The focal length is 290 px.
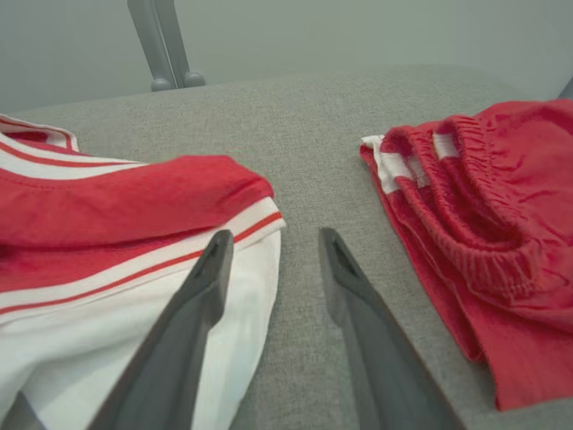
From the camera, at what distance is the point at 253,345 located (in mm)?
127

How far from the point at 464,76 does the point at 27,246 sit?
0.404m

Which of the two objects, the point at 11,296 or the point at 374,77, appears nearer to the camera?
the point at 11,296

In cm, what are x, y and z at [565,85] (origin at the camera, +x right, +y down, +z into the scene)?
(71.1, -32.9, 76.2)

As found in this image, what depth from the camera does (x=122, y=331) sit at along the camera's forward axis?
11.7cm

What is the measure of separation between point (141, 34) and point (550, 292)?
2.038 feet

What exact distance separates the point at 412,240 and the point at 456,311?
0.132 ft

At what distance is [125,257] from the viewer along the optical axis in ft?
0.478

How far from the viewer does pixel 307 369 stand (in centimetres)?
12.6

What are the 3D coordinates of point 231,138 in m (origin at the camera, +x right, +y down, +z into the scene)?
(-0.043, -0.058, 0.223)

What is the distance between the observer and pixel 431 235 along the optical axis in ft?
0.495

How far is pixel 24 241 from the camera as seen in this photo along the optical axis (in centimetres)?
13.3

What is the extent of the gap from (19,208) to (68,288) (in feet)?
0.156

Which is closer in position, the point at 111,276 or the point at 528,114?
the point at 111,276

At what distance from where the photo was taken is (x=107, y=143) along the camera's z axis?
21.8cm

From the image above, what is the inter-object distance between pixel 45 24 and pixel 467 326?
2.215 ft

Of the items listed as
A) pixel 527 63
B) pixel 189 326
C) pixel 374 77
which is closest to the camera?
pixel 189 326

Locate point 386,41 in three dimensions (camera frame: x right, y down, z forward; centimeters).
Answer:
(20.0, -34.8, 59.6)

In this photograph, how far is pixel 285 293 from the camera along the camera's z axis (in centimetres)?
14.5

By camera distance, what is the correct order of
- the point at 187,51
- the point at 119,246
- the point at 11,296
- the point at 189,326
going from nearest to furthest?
the point at 189,326 → the point at 11,296 → the point at 119,246 → the point at 187,51

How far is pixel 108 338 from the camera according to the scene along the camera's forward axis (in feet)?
0.375

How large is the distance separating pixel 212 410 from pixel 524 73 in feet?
3.079

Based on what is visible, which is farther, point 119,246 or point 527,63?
point 527,63
